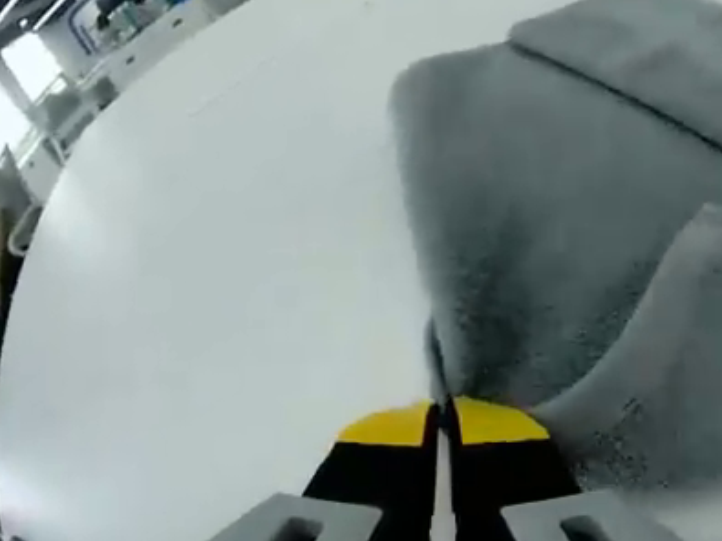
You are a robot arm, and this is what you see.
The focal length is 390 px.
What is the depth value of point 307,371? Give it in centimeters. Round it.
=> 16 centimeters.
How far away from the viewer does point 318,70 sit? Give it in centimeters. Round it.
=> 33 centimeters.
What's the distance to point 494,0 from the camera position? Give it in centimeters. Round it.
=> 29 centimeters.
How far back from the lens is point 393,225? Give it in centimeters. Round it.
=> 18 centimeters.
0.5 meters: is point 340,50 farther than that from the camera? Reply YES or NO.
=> NO.
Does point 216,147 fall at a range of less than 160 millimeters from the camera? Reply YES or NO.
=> NO.
